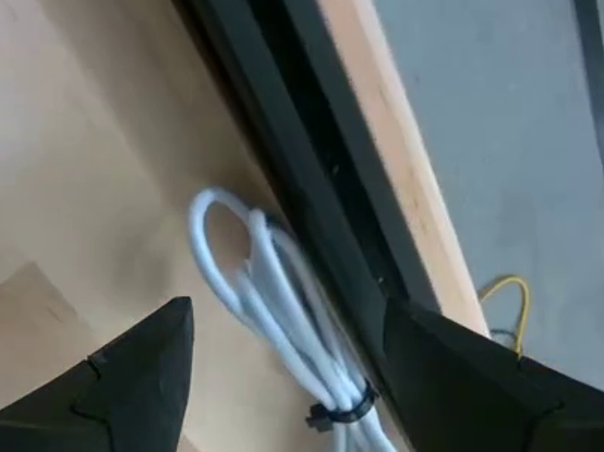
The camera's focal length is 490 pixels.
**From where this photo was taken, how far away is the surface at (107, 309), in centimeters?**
10.9 cm.

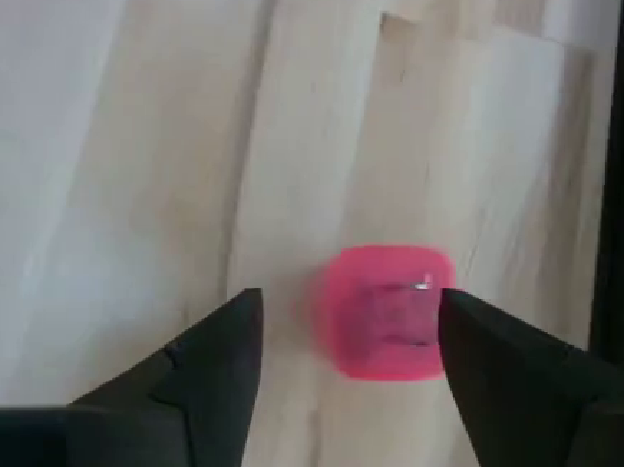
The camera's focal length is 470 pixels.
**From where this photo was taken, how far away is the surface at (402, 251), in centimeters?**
15.0 cm.

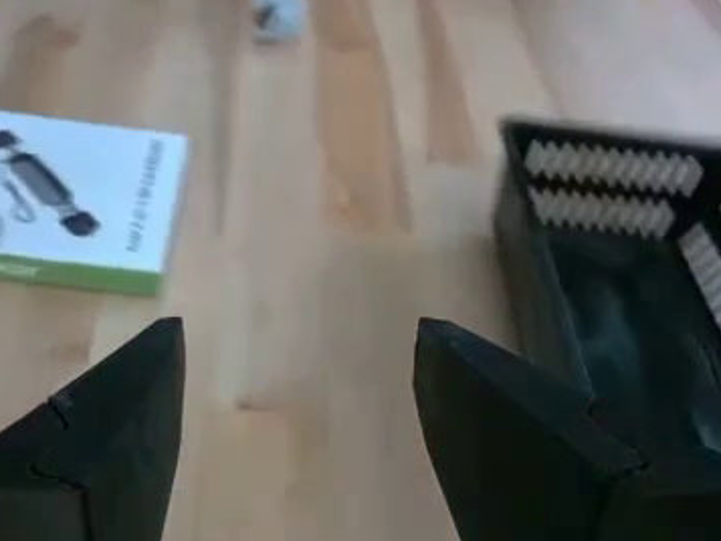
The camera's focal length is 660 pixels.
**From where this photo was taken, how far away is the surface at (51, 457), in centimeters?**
5.9 cm.

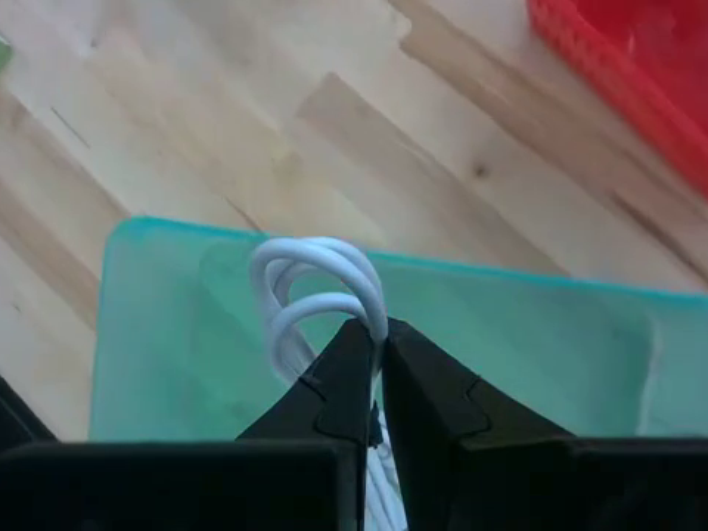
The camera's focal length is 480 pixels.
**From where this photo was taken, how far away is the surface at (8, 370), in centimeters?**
29.5 cm.

